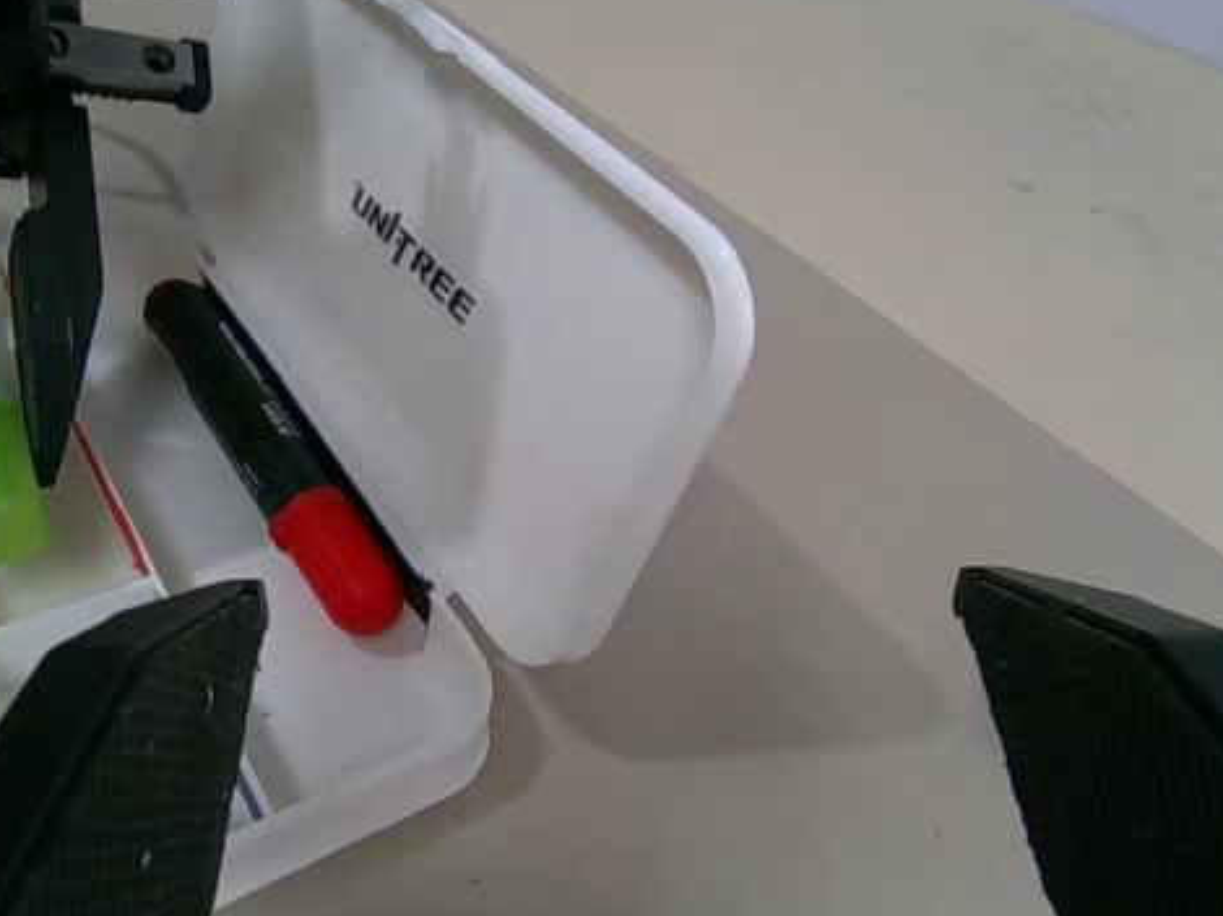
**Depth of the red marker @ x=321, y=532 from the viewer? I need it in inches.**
7.9 in

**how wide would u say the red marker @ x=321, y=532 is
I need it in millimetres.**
16 mm

